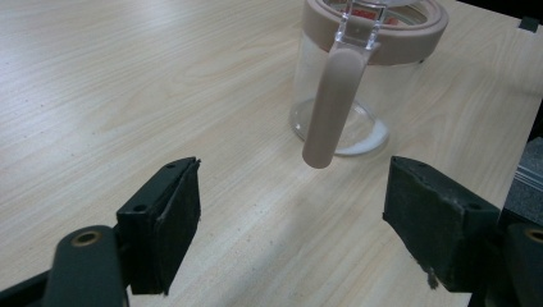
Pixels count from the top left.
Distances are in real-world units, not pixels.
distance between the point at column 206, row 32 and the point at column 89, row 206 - 9 inches
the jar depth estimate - 5 inches
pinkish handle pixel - column 329, row 109
